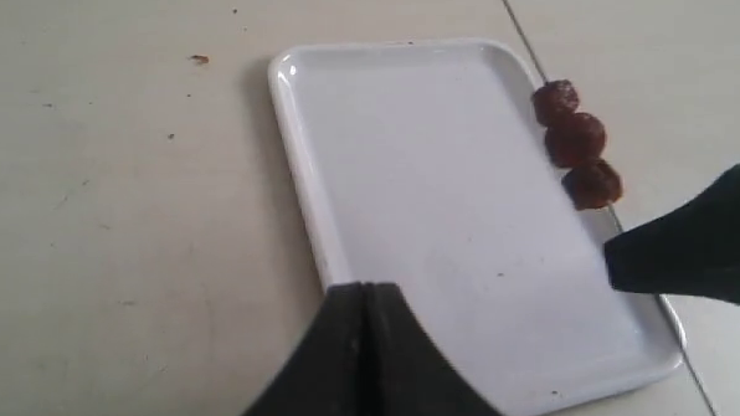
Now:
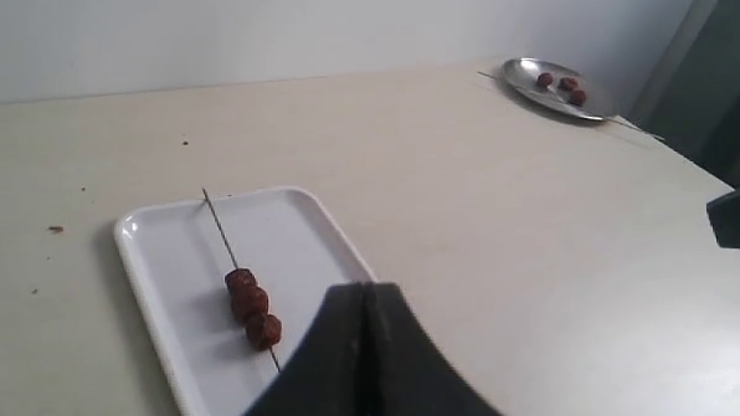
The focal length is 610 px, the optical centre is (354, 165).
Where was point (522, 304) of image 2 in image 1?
out of view
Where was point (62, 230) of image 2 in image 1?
[207, 61]
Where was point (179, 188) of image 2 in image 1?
[348, 24]
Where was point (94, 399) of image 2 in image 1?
[233, 289]
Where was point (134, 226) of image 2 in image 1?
[293, 69]
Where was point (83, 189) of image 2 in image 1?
[235, 11]
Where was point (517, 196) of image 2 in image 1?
out of view
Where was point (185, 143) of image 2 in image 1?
out of view
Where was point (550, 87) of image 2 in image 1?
out of view
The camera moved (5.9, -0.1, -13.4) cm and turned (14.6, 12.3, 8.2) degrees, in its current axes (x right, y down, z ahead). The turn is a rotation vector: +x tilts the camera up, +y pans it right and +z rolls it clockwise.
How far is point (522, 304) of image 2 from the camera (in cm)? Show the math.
Match in image 1: out of view, so can't triangulate
Depth: about 57.1 cm
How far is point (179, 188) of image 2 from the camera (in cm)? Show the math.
Match in image 1: (348, 24)
Lens distortion: small
Corrected for the turn = (348, 24) rotated by (-14.6, -12.3, -8.2) degrees = (207, 192)
Parallax in x = 207 - 179 = 28 px
Pixels from centre = 207 - 354 = -147 px
Depth = (focal length * move right - pixels from centre * move ahead) / parallax = (610 * 5.9 - (-147) * (-13.4)) / 28 = (3599 - 1969.8) / 28 = 1629.2 / 28 = 58.2 cm
